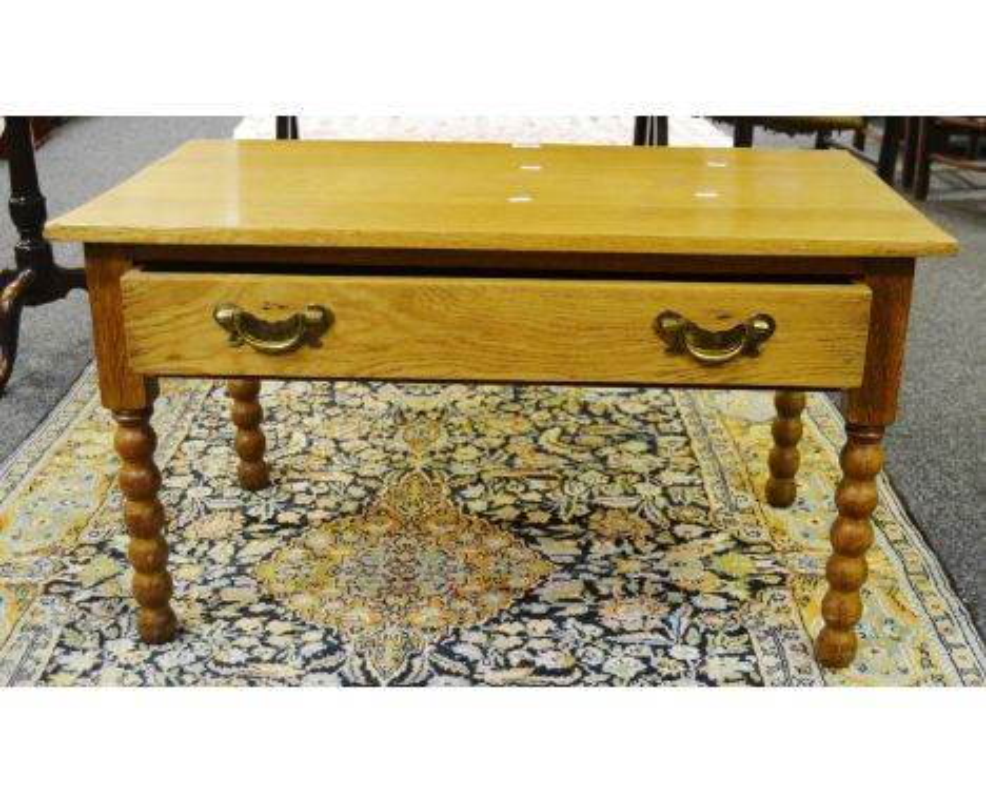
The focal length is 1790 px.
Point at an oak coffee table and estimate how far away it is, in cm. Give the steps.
Position in the image: (502, 293)
Opposite edges: (91, 287), (906, 300)
Apparent size = sqrt((906 - 91)^2 + (300 - 287)^2) = 815 px
Real size ≈ 81.6 cm
Distance = focal length * real size / apparent size = 1790 * 81.6 / 815 = 179.2 cm
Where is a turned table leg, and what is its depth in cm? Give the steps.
Position in the image: (862, 458)
Opposite edges: (829, 664), (900, 260)
Apparent size = sqrt((900 - 829)^2 + (664 - 260)^2) = 410 px
Real size ≈ 41.9 cm
Distance = focal length * real size / apparent size = 1790 * 41.9 / 410 = 182.9 cm
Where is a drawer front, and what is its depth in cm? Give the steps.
Position in the image: (496, 327)
Opposite edges: (129, 321), (862, 334)
Apparent size = sqrt((862 - 129)^2 + (334 - 321)^2) = 733 px
Real size ≈ 73.2 cm
Distance = focal length * real size / apparent size = 1790 * 73.2 / 733 = 178.8 cm
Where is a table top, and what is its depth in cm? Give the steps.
Position in the image: (508, 199)
Opposite edges: (60, 218), (951, 243)
Apparent size = sqrt((951 - 60)^2 + (243 - 218)^2) = 891 px
Real size ≈ 93.7 cm
Distance = focal length * real size / apparent size = 1790 * 93.7 / 891 = 188.2 cm
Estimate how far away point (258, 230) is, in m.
1.746
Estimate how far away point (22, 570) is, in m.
2.101
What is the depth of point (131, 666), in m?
1.910
